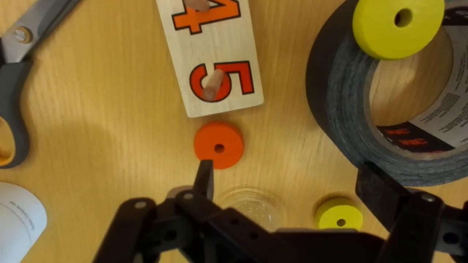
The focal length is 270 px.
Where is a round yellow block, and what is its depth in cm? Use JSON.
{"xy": [395, 24], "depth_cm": 12.0}
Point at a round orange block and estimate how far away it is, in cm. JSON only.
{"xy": [218, 143], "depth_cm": 19.5}
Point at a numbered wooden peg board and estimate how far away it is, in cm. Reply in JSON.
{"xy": [210, 38], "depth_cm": 16.3}
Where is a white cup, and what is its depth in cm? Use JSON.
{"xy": [23, 216], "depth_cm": 20.2}
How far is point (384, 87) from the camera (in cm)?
18.4
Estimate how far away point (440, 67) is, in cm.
17.8
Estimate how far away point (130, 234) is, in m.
0.091
